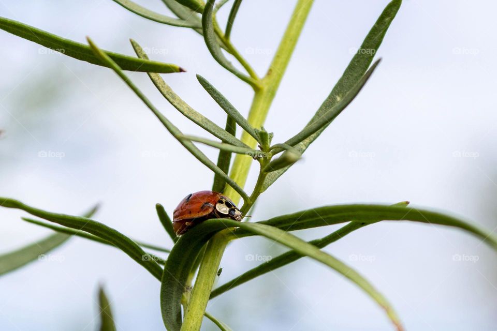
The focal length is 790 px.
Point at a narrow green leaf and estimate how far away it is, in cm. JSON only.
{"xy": [289, 257], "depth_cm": 7.3}
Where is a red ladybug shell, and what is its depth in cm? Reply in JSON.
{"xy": [195, 210], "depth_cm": 7.6}
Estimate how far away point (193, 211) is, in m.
0.07
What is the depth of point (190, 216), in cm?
7.6
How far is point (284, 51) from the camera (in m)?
0.08
